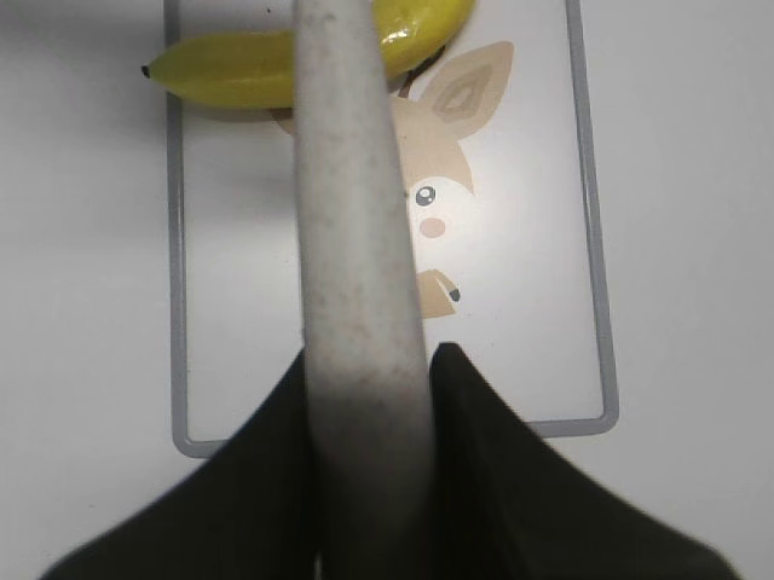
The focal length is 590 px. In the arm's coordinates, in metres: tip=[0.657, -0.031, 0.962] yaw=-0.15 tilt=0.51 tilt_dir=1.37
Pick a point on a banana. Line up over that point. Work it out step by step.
Banana: at (224, 69)
Where the gripper would land: (383, 392)
Gap right in the image ≈ -0.068 m
Gap up in the image ≈ 0.135 m
Image right, in the arm's axes = (cos(yaw), sin(yaw)) = (cos(-0.15), sin(-0.15)) = (0.989, -0.149)
Image up, in the arm's axes = (-sin(yaw), cos(yaw)) = (0.149, 0.989)
Move = gap right × image right + gap up × image up = -0.068 × (0.989, -0.149) + 0.135 × (0.149, 0.989) = (-0.047, 0.144) m
New position = tip + move = (0.657, -0.031) + (-0.047, 0.144) = (0.610, 0.113) m
Distance to move = √((-0.047)² + 0.144²) = 0.151 m
Lined up before moving (within 0.02 m)? 0.151 ≥ 0.02, so no
